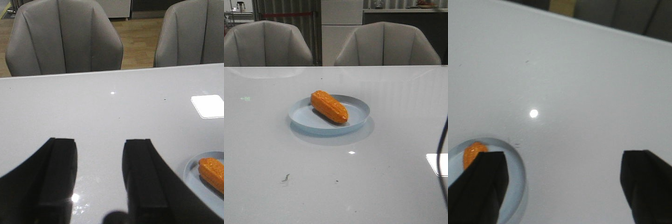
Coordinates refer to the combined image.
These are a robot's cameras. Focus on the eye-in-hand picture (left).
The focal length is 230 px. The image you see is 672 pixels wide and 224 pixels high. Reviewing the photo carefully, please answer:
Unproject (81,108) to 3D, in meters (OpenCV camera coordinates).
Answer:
(-0.092, -0.009, 0.674)

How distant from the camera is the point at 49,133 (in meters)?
0.60

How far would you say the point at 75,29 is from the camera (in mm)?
1006

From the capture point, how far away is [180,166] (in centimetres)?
53.4

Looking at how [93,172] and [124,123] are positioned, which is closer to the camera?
[93,172]

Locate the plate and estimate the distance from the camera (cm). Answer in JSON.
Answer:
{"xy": [193, 169], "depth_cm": 52.9}

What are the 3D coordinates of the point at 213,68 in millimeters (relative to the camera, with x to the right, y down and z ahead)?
(369, -161, 853)

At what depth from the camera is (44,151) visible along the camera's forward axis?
0.10m

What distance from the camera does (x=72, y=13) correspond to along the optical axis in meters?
0.98

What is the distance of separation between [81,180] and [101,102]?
0.27m

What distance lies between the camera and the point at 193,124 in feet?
2.09

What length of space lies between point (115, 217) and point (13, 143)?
30.7 centimetres

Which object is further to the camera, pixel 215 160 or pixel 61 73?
pixel 61 73

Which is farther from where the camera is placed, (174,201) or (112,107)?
(112,107)

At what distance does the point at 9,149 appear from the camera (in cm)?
55.8

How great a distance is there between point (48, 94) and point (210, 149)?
48.8 centimetres

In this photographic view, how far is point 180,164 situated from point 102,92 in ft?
1.07

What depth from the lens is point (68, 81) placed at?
30.62 inches
